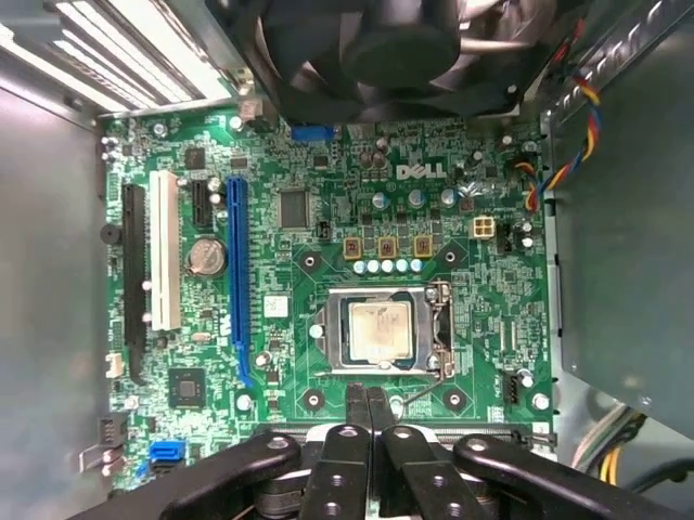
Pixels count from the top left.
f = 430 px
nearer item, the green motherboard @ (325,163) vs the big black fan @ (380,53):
big black fan
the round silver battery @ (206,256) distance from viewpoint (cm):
23.7
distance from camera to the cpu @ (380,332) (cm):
22.6
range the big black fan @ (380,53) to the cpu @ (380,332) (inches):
5.4
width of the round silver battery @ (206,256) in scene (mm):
22
